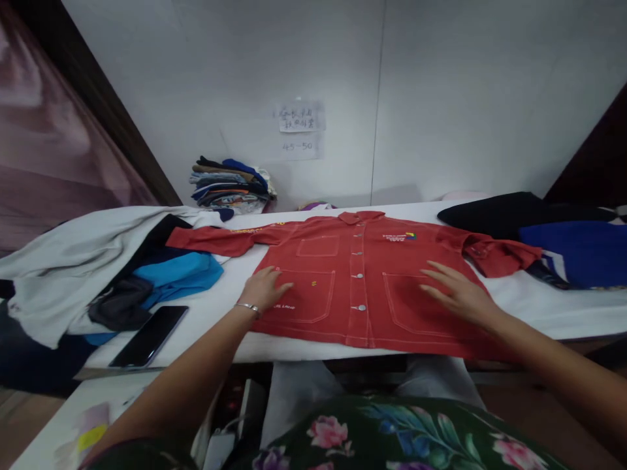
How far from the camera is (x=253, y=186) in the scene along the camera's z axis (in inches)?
50.47

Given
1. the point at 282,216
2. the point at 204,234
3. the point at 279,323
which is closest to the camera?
the point at 279,323

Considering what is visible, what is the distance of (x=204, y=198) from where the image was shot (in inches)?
50.99

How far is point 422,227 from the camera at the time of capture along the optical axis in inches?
30.05

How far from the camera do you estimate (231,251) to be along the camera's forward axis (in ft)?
2.29

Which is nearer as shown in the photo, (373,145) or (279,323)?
(279,323)

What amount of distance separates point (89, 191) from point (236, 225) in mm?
1042

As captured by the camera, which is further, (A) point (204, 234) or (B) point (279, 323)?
(A) point (204, 234)

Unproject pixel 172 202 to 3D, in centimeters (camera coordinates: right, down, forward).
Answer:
(-142.8, -44.6, 208.1)

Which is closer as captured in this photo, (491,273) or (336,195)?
(491,273)

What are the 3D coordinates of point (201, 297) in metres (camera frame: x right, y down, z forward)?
(-0.300, 0.221, 0.549)

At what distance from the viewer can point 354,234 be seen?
76.2cm

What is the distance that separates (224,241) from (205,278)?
184mm

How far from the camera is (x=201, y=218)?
0.76m

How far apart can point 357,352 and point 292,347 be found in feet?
0.41

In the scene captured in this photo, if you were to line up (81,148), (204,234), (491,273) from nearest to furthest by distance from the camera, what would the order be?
(491,273)
(204,234)
(81,148)

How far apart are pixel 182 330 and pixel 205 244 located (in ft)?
1.07

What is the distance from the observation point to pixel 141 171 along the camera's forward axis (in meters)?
1.77

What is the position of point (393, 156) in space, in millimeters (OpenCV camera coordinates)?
(607, -786, 1521)

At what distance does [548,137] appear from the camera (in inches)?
56.60

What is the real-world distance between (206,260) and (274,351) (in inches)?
15.08

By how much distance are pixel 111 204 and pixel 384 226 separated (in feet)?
6.21

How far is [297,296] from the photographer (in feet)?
1.66
